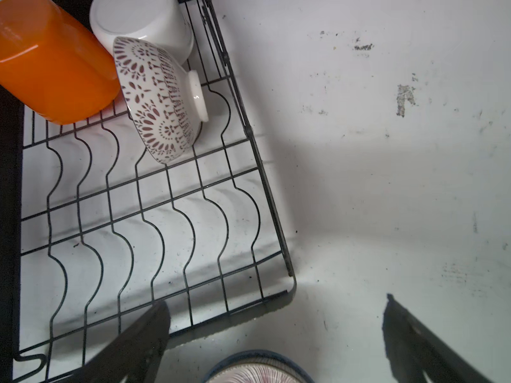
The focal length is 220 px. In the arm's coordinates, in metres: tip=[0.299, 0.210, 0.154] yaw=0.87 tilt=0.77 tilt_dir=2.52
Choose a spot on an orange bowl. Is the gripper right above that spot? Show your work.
Orange bowl: at (44, 63)
Where the gripper would land: (284, 280)
Error right in the picture ≈ -0.236 m
Error up in the picture ≈ 0.200 m
Picture right, in the arm's axes = (cos(yaw), sin(yaw)) = (cos(0.87), sin(0.87)) = (0.645, 0.764)
Picture up, in the arm's axes = (-sin(yaw), cos(yaw)) = (-0.764, 0.645)
Move = error right × picture right + error up × picture up = -0.236 × (0.645, 0.764) + 0.200 × (-0.764, 0.645) = (-0.305, -0.051) m
Goal = tip + move = (0.299, 0.210) + (-0.305, -0.051) = (-0.006, 0.159) m
Distance to move = √((-0.305)² + (-0.051)²) = 0.309 m
Lined up (within 0.02 m)? 0.309 ≥ 0.02, so no
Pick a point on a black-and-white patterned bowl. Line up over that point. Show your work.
Black-and-white patterned bowl: at (161, 99)
Where the gripper would land: (284, 280)
Error right in the picture ≈ -0.099 m
Error up in the picture ≈ 0.144 m
Picture right, in the arm's axes = (cos(yaw), sin(yaw)) = (cos(0.87), sin(0.87)) = (0.645, 0.764)
Picture up, in the arm's axes = (-sin(yaw), cos(yaw)) = (-0.764, 0.645)
Move = error right × picture right + error up × picture up = -0.099 × (0.645, 0.764) + 0.144 × (-0.764, 0.645) = (-0.174, 0.017) m
Goal = tip + move = (0.299, 0.210) + (-0.174, 0.017) = (0.125, 0.227) m
Distance to move = √((-0.174)² + 0.017²) = 0.175 m
Lined up to begin with (within 0.02 m)? 0.175 ≥ 0.02, so no
